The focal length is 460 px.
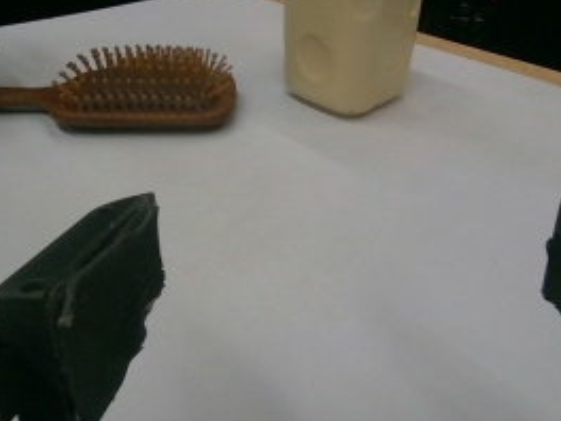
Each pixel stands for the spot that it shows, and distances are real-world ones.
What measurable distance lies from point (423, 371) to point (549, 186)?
167 mm

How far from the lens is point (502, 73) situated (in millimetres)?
422

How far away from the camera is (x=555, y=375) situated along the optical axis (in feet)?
0.581

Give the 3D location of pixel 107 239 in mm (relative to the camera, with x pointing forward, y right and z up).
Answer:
(77, -28, -5)

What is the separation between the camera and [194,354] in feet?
0.618

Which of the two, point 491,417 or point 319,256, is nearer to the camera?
point 491,417

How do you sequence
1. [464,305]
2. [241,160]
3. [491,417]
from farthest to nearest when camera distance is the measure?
[241,160] > [464,305] > [491,417]

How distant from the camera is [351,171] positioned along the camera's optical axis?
29.1 cm

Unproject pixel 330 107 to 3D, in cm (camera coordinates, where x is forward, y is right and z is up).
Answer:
(34.5, 3.8, 7.8)

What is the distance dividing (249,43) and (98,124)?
0.704 feet

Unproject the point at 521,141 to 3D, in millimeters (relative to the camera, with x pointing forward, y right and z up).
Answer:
(319, 173, 49)

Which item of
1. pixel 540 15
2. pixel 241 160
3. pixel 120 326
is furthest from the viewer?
pixel 540 15

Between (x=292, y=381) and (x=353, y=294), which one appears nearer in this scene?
(x=292, y=381)

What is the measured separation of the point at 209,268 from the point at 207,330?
0.036 meters

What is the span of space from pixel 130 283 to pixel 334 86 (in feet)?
0.911

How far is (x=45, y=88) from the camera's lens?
1.156ft

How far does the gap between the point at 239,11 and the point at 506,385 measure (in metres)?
0.521

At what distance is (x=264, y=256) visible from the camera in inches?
9.09

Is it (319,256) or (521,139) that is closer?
(319,256)

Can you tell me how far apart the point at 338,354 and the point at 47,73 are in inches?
14.39

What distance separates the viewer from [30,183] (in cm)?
28.0

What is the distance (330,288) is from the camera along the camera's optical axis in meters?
0.215

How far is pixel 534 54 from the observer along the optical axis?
166.6cm
